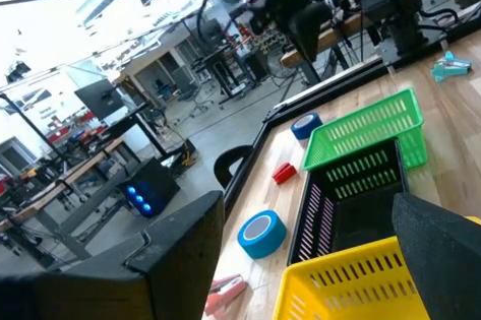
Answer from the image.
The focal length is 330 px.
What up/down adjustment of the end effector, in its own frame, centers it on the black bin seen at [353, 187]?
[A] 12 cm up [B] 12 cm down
B
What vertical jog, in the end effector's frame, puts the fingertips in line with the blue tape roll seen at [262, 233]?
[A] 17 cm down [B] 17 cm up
A
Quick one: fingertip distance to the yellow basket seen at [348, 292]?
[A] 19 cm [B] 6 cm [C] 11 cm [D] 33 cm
A
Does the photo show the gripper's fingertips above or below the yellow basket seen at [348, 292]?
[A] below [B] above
B
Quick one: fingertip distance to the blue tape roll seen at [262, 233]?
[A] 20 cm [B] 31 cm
B
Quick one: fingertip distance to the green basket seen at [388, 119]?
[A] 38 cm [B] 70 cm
A
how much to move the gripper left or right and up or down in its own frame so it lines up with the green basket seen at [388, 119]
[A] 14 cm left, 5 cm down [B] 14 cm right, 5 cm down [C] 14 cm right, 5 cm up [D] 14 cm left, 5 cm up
B
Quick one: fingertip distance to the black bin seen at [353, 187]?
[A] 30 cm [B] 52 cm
A
